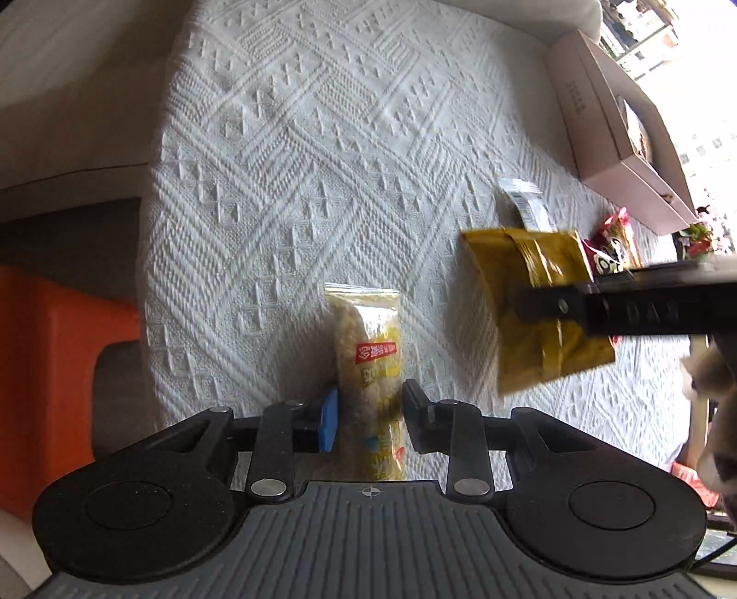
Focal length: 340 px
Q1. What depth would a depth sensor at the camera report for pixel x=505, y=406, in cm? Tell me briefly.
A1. Approximately 20.0 centimetres.

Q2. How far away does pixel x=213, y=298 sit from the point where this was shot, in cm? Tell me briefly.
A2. That's 15.2 centimetres.

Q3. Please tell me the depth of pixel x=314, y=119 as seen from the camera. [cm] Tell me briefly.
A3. The camera is 18.6 centimetres from pixel x=314, y=119.

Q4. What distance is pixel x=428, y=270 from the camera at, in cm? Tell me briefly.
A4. Roughly 19.4 centimetres.

